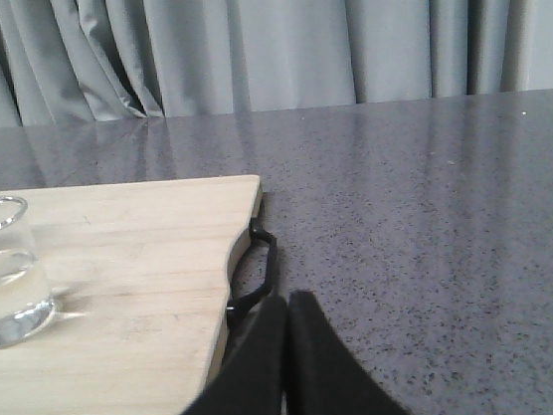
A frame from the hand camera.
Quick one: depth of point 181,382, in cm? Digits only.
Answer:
20.8
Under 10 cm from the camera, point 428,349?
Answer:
no
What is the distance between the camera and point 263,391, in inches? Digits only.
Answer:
3.0
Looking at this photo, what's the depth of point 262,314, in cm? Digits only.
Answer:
10.2
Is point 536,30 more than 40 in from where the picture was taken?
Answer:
no
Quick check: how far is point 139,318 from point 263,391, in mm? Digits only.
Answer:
192
